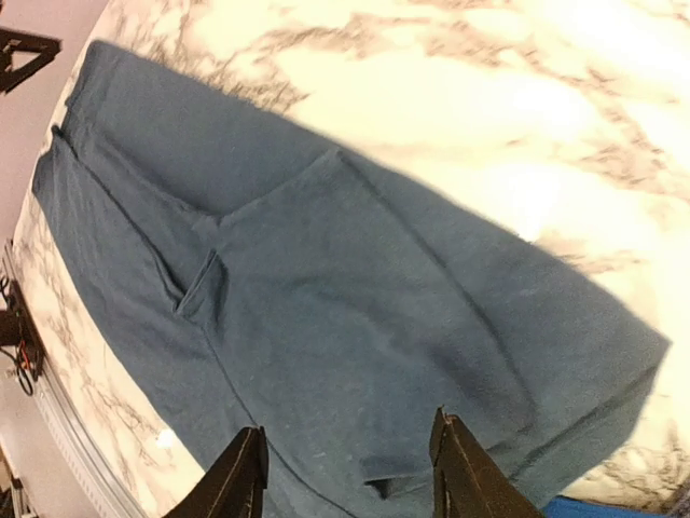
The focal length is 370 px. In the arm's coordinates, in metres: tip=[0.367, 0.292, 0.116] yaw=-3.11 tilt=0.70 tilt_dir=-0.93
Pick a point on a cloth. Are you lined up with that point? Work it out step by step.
Cloth: at (356, 324)
Spot straight below the gripper: (419, 375)
Error right in the image ≈ -0.034 m
Error up in the image ≈ 0.026 m
Image right, in the arm's axes = (cos(yaw), sin(yaw)) = (cos(-3.11), sin(-3.11)) = (-1.000, -0.032)
Image up, in the arm's axes = (-sin(yaw), cos(yaw)) = (0.032, -1.000)
Move = error right × image right + error up × image up = -0.034 × (-1.000, -0.032) + 0.026 × (0.032, -1.000) = (0.035, -0.025) m
New position = tip + move = (0.367, 0.292) + (0.035, -0.025) = (0.402, 0.267) m
Distance to move = √(0.035² + (-0.025)²) = 0.043 m
Lined up (within 0.02 m)? 0.043 ≥ 0.02, so no
